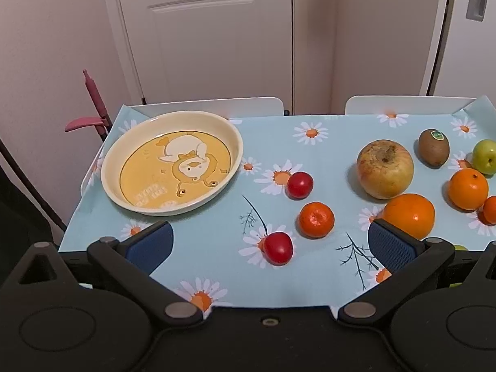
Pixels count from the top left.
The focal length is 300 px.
Depth reading at the orange fruit at (467, 187)?
Answer:
Approximately 321 mm
The small round red fruit at (300, 183) width?
Answer:
Approximately 32 mm
